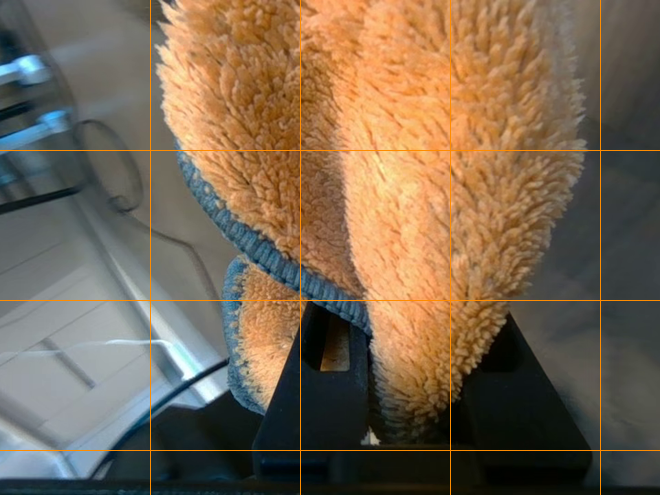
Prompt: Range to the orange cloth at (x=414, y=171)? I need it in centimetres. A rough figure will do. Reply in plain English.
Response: The range from the camera to the orange cloth at (x=414, y=171) is 7 cm.

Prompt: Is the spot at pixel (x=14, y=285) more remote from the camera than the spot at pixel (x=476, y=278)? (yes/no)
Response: yes

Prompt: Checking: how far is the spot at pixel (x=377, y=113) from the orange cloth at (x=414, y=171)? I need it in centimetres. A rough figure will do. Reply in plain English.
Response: The vector from the spot at pixel (x=377, y=113) to the orange cloth at (x=414, y=171) has a length of 1 cm.

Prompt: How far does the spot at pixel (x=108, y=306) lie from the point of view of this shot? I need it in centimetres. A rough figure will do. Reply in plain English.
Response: Seen from the camera, the spot at pixel (x=108, y=306) lies at a depth of 188 cm.

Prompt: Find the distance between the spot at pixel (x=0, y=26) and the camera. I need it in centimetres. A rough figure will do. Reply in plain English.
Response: From the lens, the spot at pixel (x=0, y=26) is about 93 cm away.

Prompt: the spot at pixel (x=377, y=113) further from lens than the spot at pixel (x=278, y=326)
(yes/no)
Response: no

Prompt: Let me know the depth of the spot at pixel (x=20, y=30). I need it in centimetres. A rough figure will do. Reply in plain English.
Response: The spot at pixel (x=20, y=30) has a depth from the camera of 84 cm.

